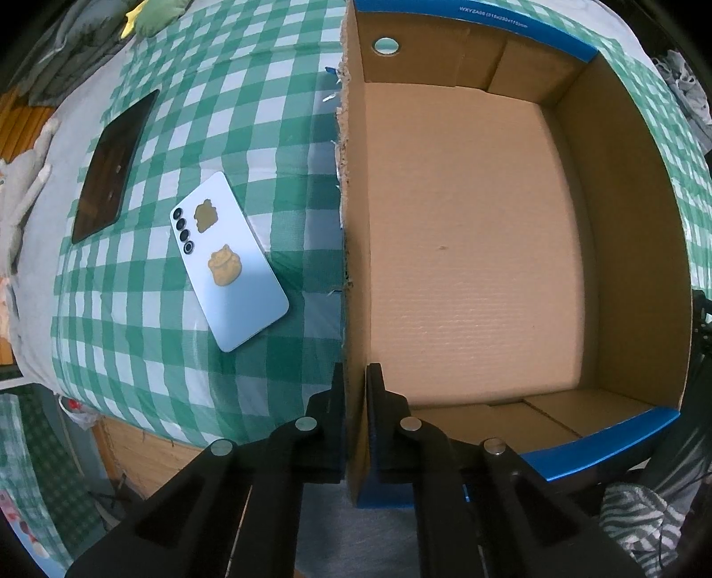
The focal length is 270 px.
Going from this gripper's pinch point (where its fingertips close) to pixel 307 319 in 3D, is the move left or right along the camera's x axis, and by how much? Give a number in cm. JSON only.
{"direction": "left", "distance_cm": 3.3}

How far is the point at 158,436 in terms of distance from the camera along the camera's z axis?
0.742 ft

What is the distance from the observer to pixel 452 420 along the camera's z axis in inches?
6.02

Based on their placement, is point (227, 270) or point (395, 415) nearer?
point (395, 415)

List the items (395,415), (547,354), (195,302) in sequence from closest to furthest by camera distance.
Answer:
1. (395,415)
2. (547,354)
3. (195,302)

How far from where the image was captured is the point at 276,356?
0.196 m

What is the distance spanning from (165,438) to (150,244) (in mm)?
213

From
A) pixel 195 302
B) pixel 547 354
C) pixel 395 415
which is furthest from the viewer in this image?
pixel 195 302

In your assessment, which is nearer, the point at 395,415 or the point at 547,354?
the point at 395,415

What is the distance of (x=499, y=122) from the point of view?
0.181 meters

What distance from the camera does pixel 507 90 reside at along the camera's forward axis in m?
0.171

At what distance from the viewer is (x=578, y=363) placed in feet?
0.551

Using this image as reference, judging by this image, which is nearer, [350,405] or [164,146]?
[350,405]

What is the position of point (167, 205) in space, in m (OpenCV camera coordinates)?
(-0.185, -0.095, 0.213)

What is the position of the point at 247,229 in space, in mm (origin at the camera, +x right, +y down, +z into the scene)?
(-84, -56, 201)

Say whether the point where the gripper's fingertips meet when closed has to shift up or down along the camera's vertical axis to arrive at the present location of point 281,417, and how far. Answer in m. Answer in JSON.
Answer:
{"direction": "down", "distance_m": 0.057}

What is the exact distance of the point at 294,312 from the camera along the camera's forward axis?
19.6cm

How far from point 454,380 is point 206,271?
8.37 inches

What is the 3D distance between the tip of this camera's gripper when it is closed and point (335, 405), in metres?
0.041

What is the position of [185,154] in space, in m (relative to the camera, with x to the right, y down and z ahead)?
(-0.174, -0.151, 0.214)

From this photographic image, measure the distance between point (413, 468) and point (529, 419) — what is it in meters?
0.124

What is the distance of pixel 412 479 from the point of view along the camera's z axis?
6.2 centimetres

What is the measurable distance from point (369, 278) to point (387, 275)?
13mm

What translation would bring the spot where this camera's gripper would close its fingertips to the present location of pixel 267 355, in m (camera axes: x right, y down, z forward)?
(-0.064, 0.007, 0.066)

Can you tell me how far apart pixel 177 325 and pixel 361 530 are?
22.5 centimetres

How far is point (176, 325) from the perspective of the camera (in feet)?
0.673

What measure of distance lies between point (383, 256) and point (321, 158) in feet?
0.324
